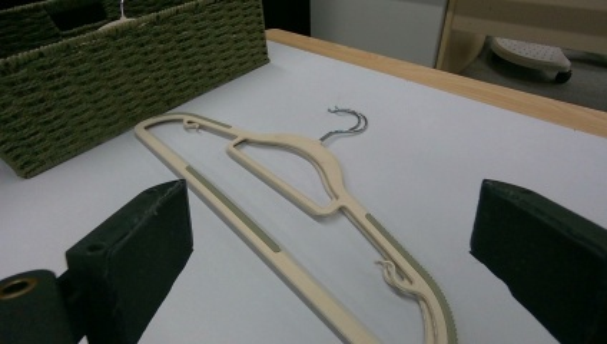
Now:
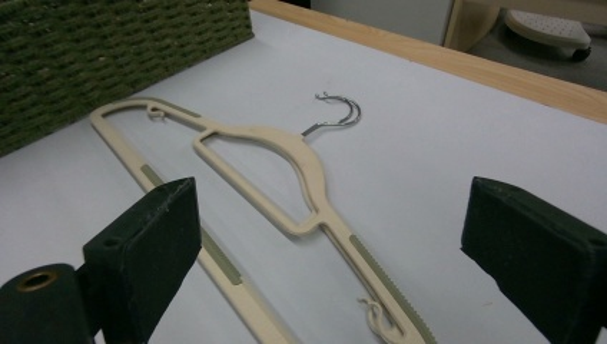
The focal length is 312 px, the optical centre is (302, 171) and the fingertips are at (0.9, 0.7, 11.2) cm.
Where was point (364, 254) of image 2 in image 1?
[378, 228]
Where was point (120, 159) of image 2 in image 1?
[165, 163]
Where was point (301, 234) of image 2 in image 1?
[324, 215]
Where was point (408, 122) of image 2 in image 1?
[408, 129]
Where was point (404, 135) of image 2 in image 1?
[405, 139]
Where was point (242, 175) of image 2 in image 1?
[271, 172]
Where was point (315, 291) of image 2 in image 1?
[340, 256]
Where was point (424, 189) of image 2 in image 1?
[426, 180]
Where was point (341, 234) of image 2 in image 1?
[358, 213]
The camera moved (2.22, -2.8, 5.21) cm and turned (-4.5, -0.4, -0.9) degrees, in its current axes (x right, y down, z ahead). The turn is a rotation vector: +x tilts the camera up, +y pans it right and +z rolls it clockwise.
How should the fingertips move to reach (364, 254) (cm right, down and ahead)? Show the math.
Match in image 1: (378, 228)
Lens distortion: small
Corrected for the turn = (378, 228) rotated by (4.5, 0.4, 0.9) degrees = (379, 204)
Parallax in y = 204 - 254 = -50 px
Pixels from centre = 204 - 171 = 33 px
Depth = (focal length * move down - pixels from centre * move ahead) / parallax = (312 * (-2.8) - 33 * 5.21) / (-50) = (-873.6 - 171.93) / (-50) = -1045.53 / (-50) = 20.9 cm
Right of the camera = (x - centre x) * depth / focal length = (364 - 302) * 20.9 / 312 = 4.2 cm
Down from the camera = (y - centre y) * depth / focal length = (254 - 171) * 20.9 / 312 = 5.6 cm
From the fingertips = (right, down, depth) - fingertips = (4.2, 5.6, 20.9) - (0.9, 0.7, 11.2) = (3.3, 4.9, 9.7) cm
Would closing now pinch that exact spot? no
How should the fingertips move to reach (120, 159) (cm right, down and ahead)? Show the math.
Match in image 1: (165, 163)
Lens distortion: small
Corrected for the turn = (165, 163) rotated by (4.5, 0.4, 0.9) degrees = (167, 136)
Parallax in x = 167 - 120 = 47 px
Pixels from centre = 167 - 302 = -135 px
Depth = (focal length * move right - pixels from centre * move ahead) / parallax = (312 * 2.22 - (-135) * 5.21) / 47 = (692.64 - (-703.35)) / 47 = 1395.99 / 47 = 29.7 cm
Right of the camera = (x - centre x) * depth / focal length = (120 - 302) * 29.7 / 312 = -17.3 cm
Down from the camera = (y - centre y) * depth / focal length = (159 - 171) * 29.7 / 312 = -1.1 cm
From the fingertips = (right, down, depth) - fingertips = (-17.3, -1.1, 29.7) - (0.9, 0.7, 11.2) = (-18.2, -1.8, 18.5) cm
Would closing now pinch that exact spot? no
